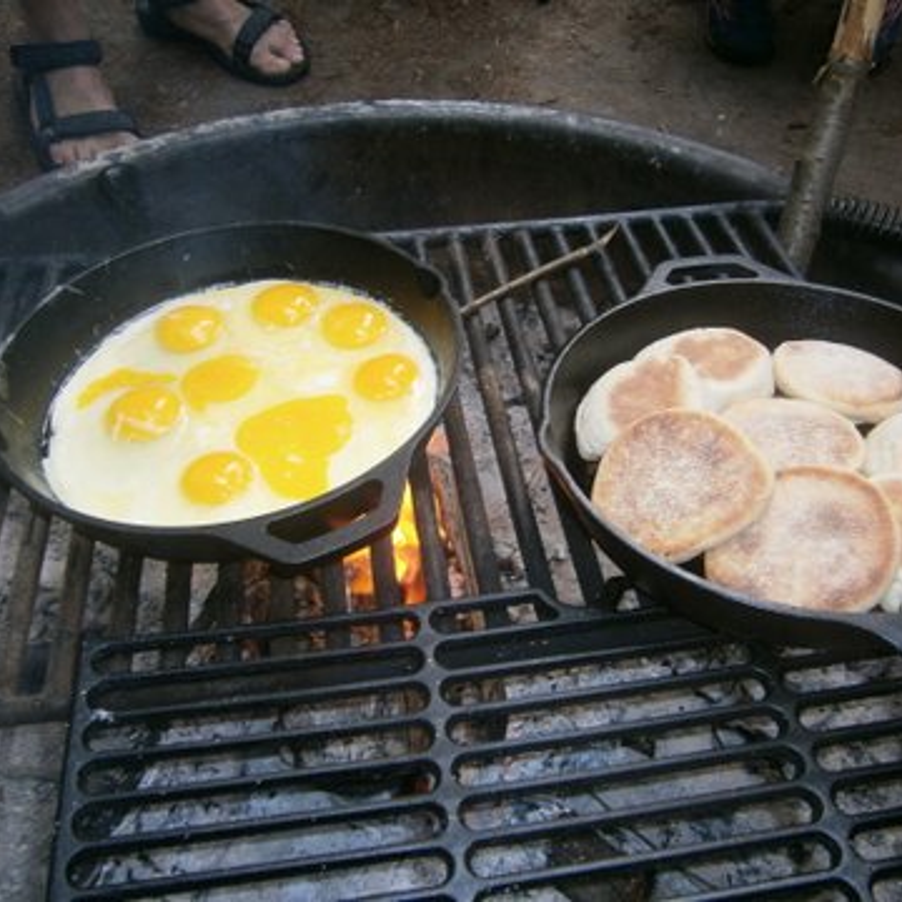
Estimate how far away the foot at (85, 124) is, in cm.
105.0
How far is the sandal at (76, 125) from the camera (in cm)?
105.0
